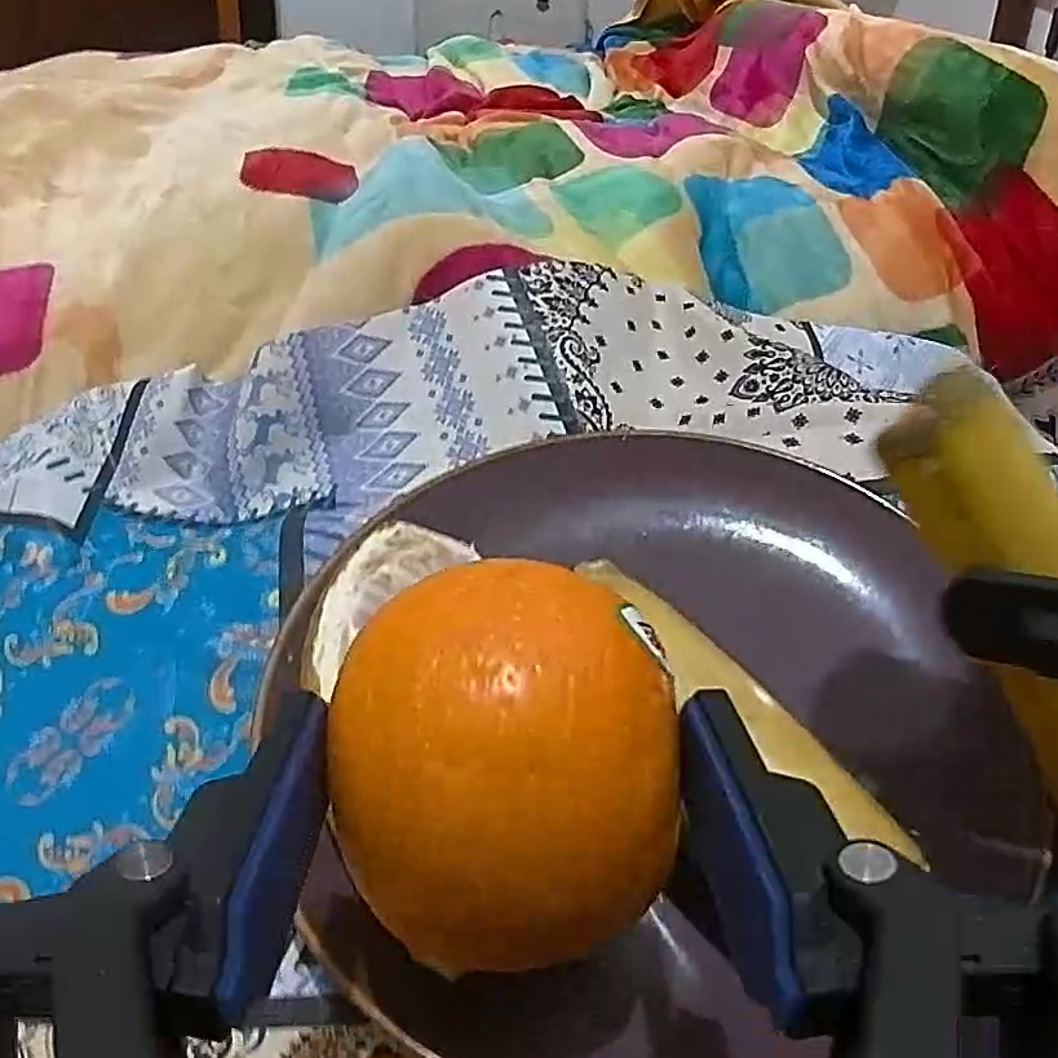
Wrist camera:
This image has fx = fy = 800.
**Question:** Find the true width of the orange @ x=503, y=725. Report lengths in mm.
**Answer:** It measures about 47 mm.

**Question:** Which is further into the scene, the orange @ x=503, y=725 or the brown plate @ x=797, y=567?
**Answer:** The brown plate is farther.

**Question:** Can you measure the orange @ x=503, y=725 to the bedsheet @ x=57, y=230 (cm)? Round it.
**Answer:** About 50 cm.

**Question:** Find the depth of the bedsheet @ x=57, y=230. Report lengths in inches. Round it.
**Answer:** The depth is 17 in.

